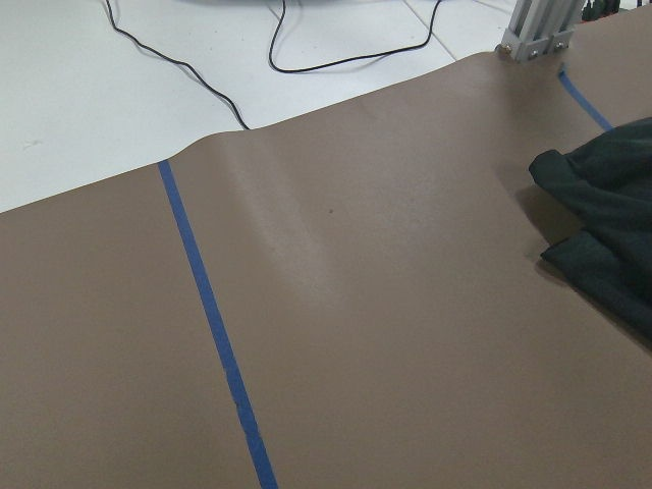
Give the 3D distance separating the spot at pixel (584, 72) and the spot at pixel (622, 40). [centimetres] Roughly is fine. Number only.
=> 8
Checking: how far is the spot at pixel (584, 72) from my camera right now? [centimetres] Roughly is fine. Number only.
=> 48
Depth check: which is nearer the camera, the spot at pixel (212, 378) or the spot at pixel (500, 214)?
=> spot at pixel (212, 378)
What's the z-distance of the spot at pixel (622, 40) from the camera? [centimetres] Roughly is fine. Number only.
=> 51
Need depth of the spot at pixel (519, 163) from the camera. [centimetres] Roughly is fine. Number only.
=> 43
